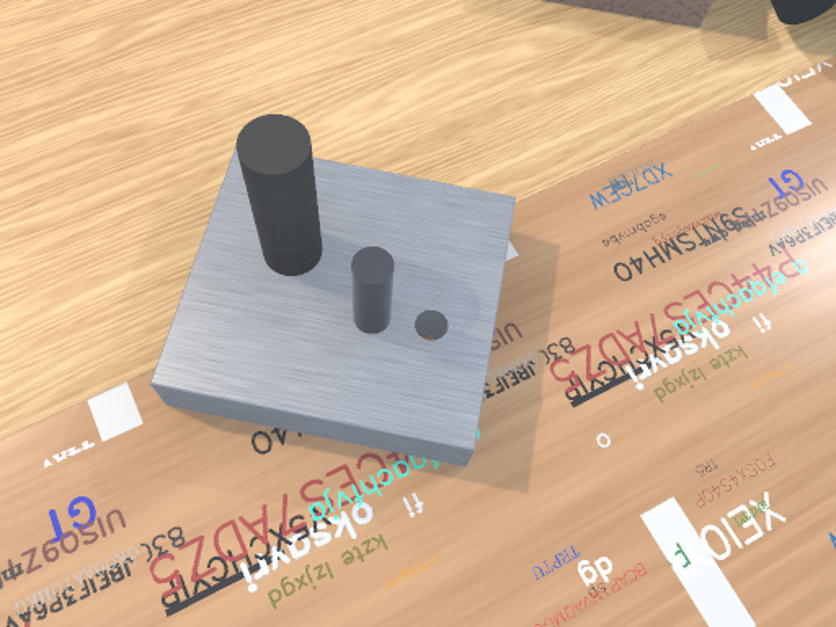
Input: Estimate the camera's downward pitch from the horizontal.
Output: 65 degrees.
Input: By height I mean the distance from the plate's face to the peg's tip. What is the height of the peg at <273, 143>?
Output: 0.066 m.
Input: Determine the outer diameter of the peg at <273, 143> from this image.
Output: 0.023 m.
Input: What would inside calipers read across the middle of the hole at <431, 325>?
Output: 0.012 m.
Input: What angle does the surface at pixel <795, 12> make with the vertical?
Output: 0 degrees.
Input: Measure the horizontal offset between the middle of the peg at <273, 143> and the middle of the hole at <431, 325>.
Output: 0.061 m.
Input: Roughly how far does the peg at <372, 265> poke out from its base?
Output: 0.041 m.
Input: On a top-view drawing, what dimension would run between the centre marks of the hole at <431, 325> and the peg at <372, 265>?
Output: 0.022 m.
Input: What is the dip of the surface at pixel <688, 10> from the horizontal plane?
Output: 90 degrees.
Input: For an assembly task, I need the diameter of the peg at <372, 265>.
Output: 0.014 m.
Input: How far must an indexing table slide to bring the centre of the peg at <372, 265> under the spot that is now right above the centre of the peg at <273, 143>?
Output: 0.041 m.
